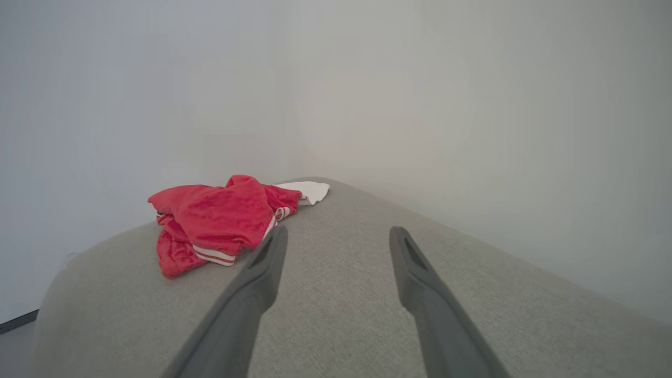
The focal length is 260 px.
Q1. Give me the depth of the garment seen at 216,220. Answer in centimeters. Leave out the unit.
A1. 33.1

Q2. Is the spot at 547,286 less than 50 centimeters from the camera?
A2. Yes.

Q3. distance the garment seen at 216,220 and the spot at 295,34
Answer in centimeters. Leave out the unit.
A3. 65.3

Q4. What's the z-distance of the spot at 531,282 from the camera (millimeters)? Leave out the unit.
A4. 287

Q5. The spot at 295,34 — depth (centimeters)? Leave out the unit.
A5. 75.6

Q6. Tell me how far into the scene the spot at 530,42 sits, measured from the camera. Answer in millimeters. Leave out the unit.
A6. 344

